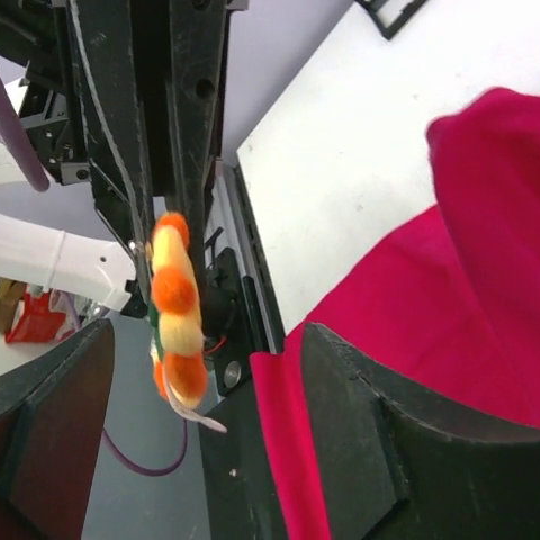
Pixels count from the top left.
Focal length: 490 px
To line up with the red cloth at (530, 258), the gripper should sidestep right.
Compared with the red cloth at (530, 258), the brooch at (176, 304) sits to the left in the photo.
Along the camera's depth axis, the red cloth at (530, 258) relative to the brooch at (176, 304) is farther.
